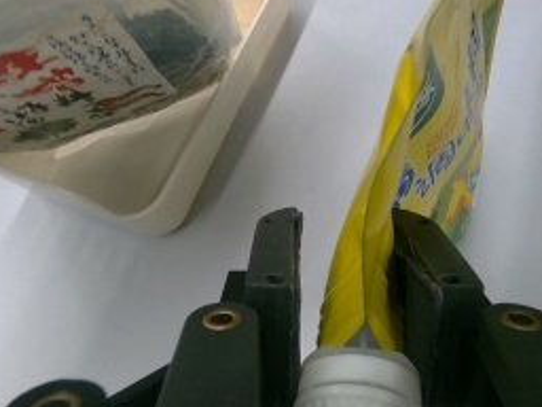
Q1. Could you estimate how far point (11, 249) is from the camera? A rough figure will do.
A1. 13 in

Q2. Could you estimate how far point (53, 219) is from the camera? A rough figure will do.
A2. 13 in

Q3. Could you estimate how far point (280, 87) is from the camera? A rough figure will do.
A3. 13 in

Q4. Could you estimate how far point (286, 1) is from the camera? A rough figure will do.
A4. 14 in

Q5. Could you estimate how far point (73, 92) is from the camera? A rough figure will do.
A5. 8 in

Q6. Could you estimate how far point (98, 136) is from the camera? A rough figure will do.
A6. 14 in

